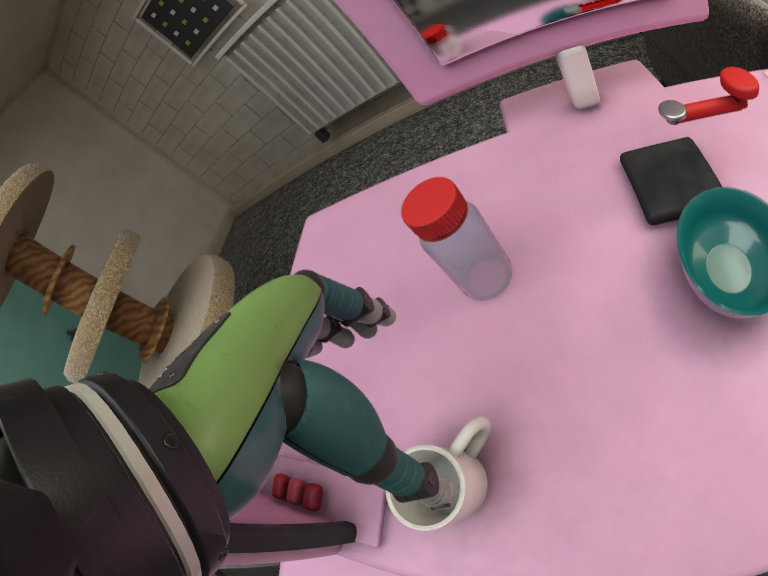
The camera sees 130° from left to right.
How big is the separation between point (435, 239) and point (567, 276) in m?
0.142

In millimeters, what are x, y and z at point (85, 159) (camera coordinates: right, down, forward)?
(-2724, -1173, 2076)

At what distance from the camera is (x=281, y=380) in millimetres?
92

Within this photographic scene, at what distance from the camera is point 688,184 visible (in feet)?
0.737

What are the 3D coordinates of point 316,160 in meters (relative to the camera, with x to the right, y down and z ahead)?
(-0.556, -1.050, 2.616)

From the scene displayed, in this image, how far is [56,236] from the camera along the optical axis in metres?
1.839

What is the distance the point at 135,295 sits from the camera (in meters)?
2.422

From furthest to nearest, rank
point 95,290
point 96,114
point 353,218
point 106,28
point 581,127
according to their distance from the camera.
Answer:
point 96,114, point 106,28, point 95,290, point 353,218, point 581,127

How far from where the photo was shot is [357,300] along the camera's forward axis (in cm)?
17.2

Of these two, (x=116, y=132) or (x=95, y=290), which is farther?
(x=116, y=132)

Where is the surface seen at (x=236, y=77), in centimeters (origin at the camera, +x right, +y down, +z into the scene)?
(-113.2, -161.5, 207.8)

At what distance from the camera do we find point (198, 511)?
49 millimetres

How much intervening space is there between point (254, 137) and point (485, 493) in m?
3.069

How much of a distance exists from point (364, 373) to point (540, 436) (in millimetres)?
214

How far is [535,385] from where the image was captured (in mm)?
269

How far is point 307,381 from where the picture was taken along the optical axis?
0.311ft

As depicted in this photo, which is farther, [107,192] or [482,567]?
[107,192]

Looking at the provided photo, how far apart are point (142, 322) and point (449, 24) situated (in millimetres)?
1452

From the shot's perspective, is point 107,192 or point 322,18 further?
point 107,192

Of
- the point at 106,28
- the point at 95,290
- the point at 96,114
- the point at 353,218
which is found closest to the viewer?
the point at 353,218

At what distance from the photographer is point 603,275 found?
271 mm

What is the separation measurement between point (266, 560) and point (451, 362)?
0.268 meters

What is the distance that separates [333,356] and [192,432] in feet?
1.237
